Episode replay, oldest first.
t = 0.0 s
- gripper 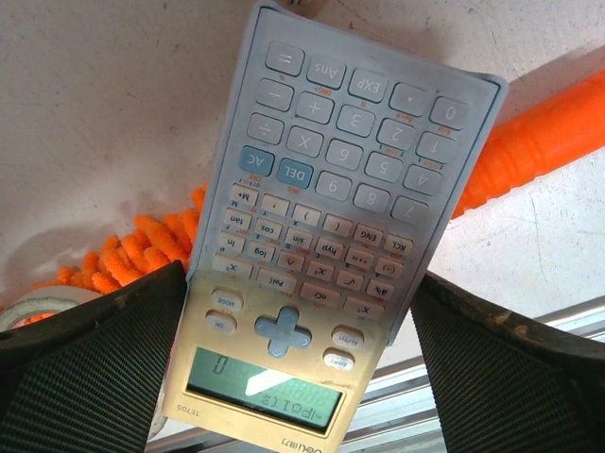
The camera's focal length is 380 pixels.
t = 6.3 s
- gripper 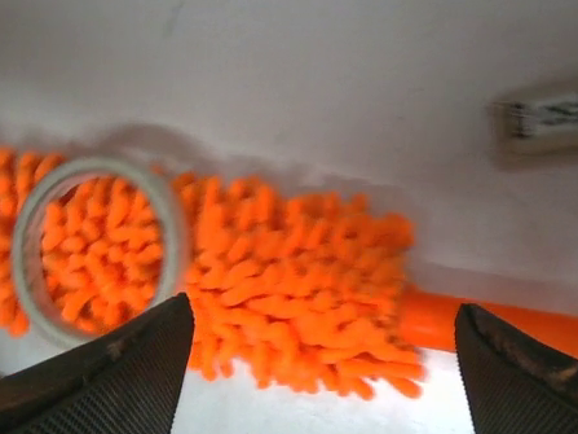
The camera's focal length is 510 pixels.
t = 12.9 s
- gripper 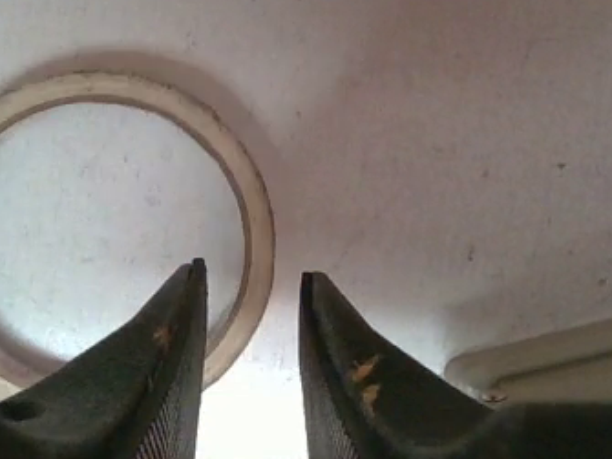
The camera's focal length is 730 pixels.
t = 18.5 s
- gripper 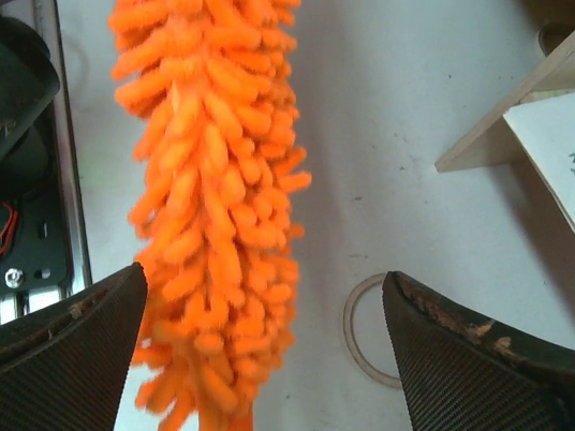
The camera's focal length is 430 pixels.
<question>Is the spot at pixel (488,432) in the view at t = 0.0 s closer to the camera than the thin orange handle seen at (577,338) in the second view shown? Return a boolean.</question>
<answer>True</answer>
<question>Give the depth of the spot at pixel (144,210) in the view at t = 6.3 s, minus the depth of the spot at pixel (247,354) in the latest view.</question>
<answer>0.068 m</answer>
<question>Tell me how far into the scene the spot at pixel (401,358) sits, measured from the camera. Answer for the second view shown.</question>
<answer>0.207 m</answer>
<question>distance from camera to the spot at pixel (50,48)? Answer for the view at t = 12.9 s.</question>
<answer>0.185 m</answer>
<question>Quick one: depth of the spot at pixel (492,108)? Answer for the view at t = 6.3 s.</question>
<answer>0.220 m</answer>
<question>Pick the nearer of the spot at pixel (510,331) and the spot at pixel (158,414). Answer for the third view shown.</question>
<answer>The spot at pixel (158,414)</answer>
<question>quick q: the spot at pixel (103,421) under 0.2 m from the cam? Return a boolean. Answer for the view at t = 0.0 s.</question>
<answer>True</answer>
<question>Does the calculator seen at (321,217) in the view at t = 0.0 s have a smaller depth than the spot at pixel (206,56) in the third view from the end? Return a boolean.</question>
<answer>True</answer>
